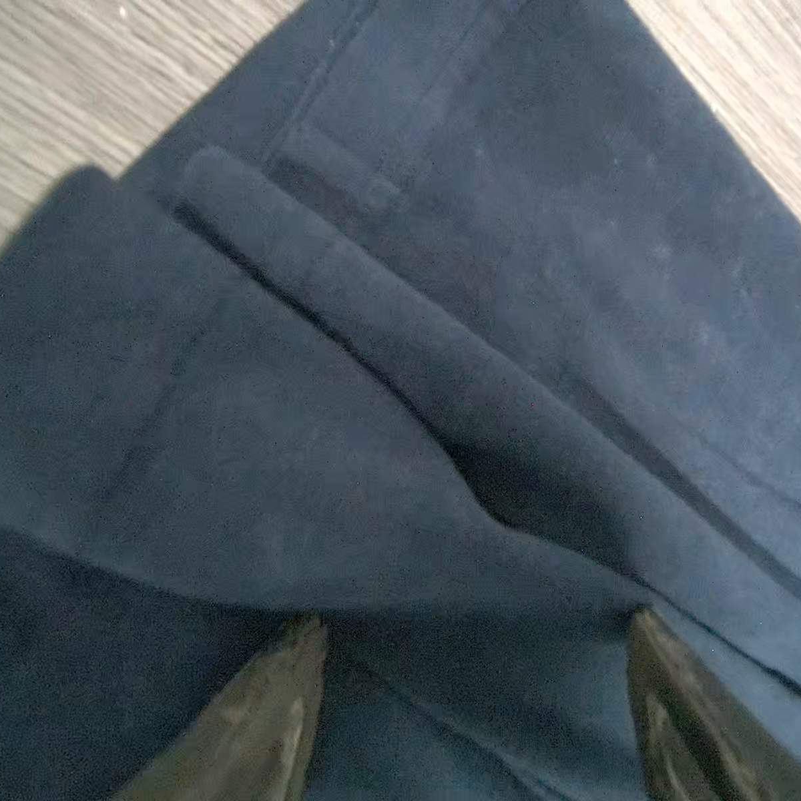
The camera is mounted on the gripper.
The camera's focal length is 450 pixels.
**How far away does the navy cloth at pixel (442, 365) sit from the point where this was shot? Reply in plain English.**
Close to 0.098 m.

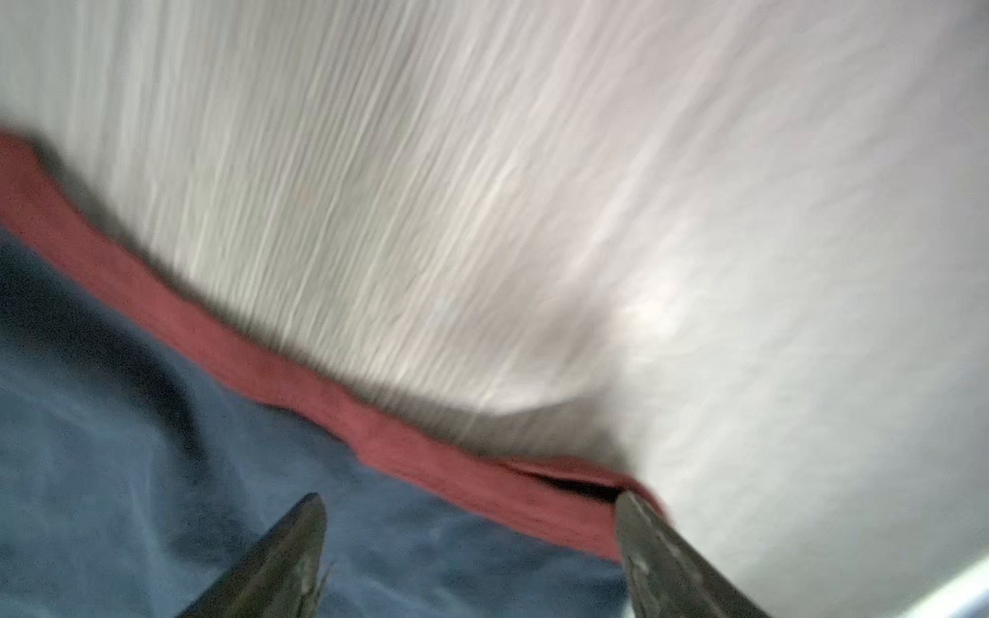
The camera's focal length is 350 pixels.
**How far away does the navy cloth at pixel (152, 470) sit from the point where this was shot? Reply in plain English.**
Close to 0.137 m.

